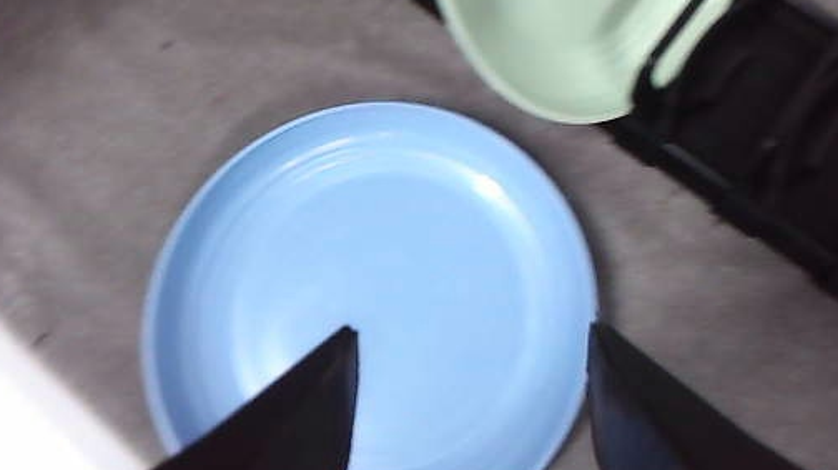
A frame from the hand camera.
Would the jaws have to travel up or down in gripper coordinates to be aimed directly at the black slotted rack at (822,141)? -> down
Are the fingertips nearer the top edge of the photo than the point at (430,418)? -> yes
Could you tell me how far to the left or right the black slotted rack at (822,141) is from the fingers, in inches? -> 6.7 in right
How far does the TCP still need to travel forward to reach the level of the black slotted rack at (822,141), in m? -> 0.241 m
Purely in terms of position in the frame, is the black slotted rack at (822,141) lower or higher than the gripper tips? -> higher
